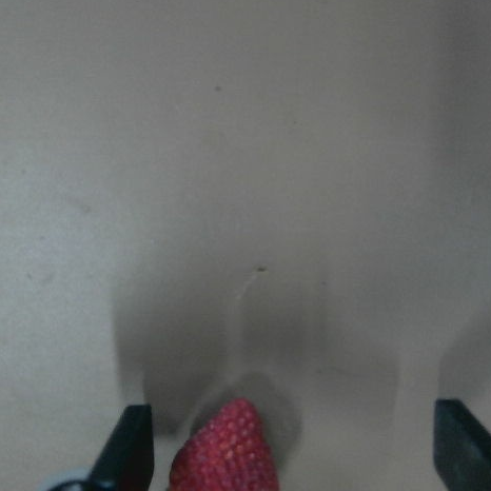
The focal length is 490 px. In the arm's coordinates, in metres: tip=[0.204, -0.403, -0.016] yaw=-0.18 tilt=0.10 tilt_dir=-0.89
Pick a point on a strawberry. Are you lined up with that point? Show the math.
Strawberry: pixel (227, 456)
Spot straight below the gripper: (290, 415)
Gap right in the picture: about -0.021 m
Gap up in the picture: about 0.001 m
Picture right, in the arm's axes = (cos(yaw), sin(yaw)) = (cos(-0.18), sin(-0.18)) = (0.984, -0.179)
Picture up, in the arm's axes = (-sin(yaw), cos(yaw)) = (0.179, 0.984)
Move = gap right * picture right + gap up * picture up = -0.021 * (0.984, -0.179) + 0.001 * (0.179, 0.984) = (-0.020, 0.005) m
New position = tip + move = (0.204, -0.403) + (-0.020, 0.005) = (0.184, -0.398) m
Length of the move = sqrt((-0.020)^2 + 0.005^2) = 0.021 m
Lined up (within 0.02 m)? 0.021 >= 0.02, so no
